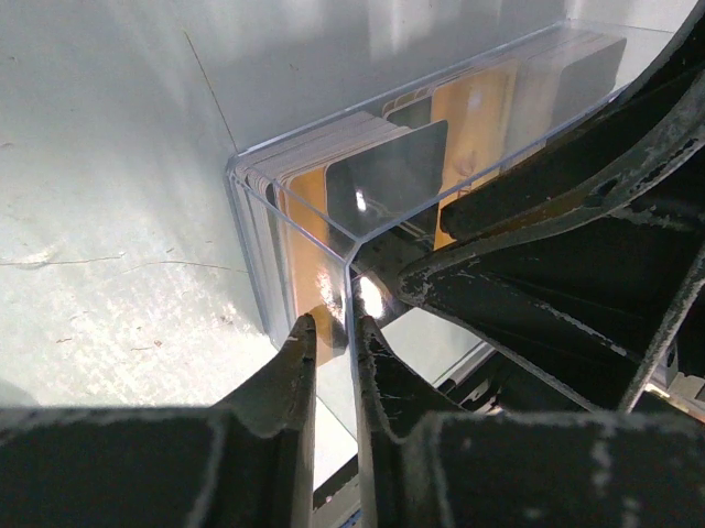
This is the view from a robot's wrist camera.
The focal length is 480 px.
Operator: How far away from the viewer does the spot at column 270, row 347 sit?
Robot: That's 20.7 cm.
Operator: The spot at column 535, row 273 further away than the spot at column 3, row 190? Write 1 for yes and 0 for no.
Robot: 1
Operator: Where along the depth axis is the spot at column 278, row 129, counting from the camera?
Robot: 15.4 cm or so.
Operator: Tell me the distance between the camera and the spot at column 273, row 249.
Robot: The camera is 15.3 cm from the spot at column 273, row 249.
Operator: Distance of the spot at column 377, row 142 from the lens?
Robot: About 15.0 cm from the camera.
